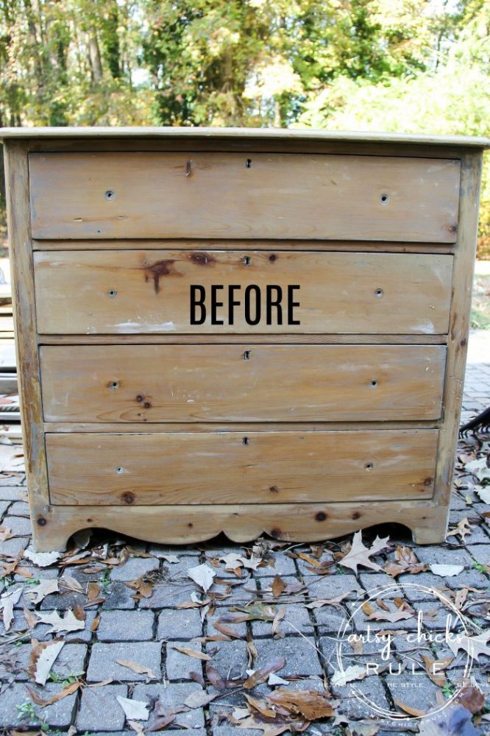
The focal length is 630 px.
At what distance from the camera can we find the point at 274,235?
2346 millimetres

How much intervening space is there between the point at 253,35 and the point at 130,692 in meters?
12.3

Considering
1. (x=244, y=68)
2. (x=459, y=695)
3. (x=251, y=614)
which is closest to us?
(x=459, y=695)

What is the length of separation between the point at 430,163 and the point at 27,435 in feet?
6.02

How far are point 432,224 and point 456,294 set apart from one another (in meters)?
0.28

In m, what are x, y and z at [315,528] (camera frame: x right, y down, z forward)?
(0.29, 0.66, 2.62)

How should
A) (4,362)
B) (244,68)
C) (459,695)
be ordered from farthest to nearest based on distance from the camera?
1. (244,68)
2. (4,362)
3. (459,695)

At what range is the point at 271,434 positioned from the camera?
2.52 m

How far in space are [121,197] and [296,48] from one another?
39.0 feet

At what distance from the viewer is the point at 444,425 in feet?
8.40

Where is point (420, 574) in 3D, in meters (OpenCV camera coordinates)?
(0.68, 0.79, 2.44)

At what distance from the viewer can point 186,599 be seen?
2.28 meters

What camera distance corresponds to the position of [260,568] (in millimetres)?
2492

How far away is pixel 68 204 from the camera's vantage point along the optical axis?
229cm

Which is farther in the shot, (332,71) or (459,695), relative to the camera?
(332,71)

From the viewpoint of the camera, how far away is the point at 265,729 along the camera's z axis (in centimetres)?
169

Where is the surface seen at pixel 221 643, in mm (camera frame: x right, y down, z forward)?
(-77, 886, 2041)

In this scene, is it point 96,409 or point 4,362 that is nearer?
point 96,409

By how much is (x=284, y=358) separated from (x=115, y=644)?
116cm

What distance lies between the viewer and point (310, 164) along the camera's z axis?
2314mm

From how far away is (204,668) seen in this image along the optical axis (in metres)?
1.92

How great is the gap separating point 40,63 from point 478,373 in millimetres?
11904
